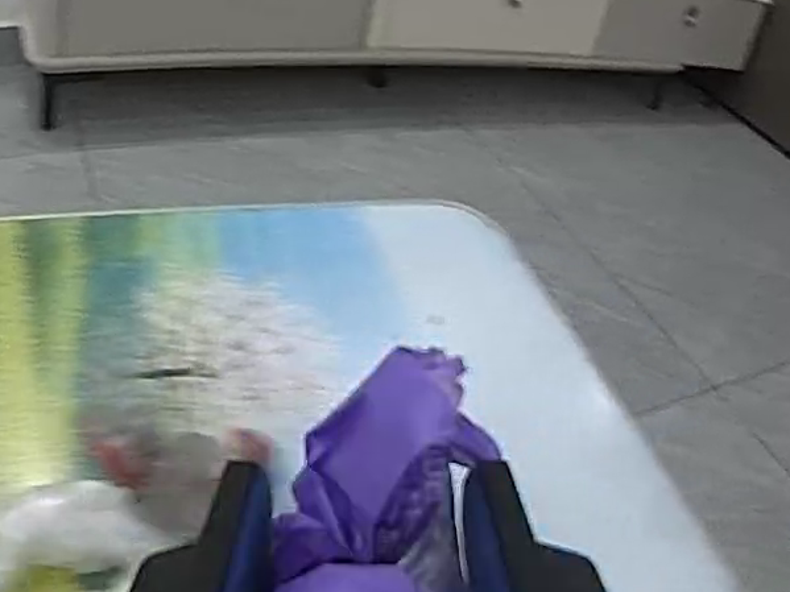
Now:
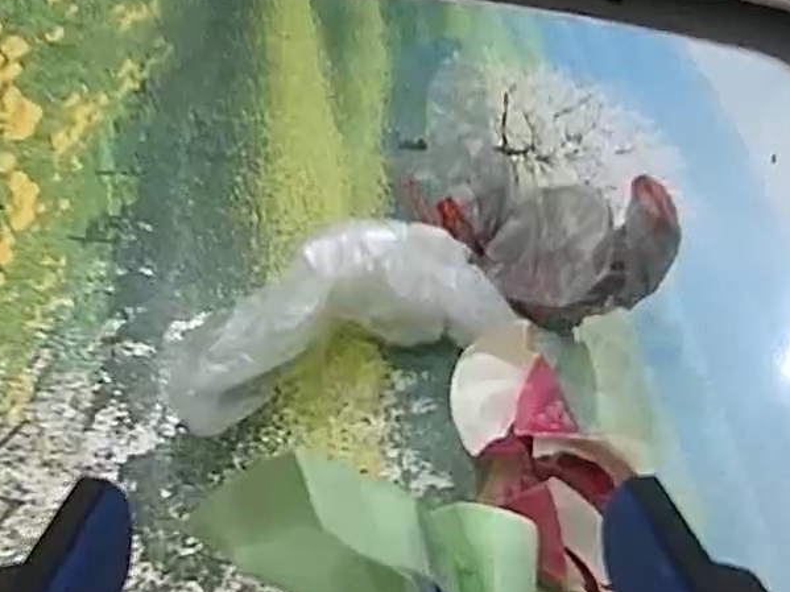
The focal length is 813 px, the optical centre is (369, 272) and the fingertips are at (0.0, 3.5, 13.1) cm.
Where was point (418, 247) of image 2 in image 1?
[77, 507]
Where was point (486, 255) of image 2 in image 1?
[139, 491]
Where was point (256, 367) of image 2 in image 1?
out of view
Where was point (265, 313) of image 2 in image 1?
out of view
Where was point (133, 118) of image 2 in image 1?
out of view
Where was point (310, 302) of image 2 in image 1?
[7, 561]
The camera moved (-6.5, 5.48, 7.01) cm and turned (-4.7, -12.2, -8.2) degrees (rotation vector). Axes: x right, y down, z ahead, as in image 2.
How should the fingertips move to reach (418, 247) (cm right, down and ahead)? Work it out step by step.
Same point in image 1: (77, 507)
Lens distortion: too large to triangulate
Depth by eye: about 21.5 cm
Right of the camera = (x - centre x) * depth / focal length = (418 - 369) * 21.5 / 813 = 1.3 cm
Down from the camera = (y - centre y) * depth / focal length = (247 - 272) * 21.5 / 813 = -0.7 cm
From the fingertips = (right, down, depth) - fingertips = (1.3, -0.7, 21.5) - (0.0, 3.5, 13.1) = (1.3, -4.2, 8.4) cm
Is that point where the fingertips would close? no
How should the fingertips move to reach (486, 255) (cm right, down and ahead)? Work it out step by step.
Same point in image 1: (139, 491)
Lens distortion: too large to triangulate
Depth by eye: about 23.7 cm
Right of the camera = (x - centre x) * depth / focal length = (486 - 369) * 23.7 / 813 = 3.4 cm
Down from the camera = (y - centre y) * depth / focal length = (255 - 272) * 23.7 / 813 = -0.5 cm
From the fingertips = (right, down, depth) - fingertips = (3.4, -0.5, 23.7) - (0.0, 3.5, 13.1) = (3.4, -4.0, 10.6) cm
Is that point where the fingertips would close? no
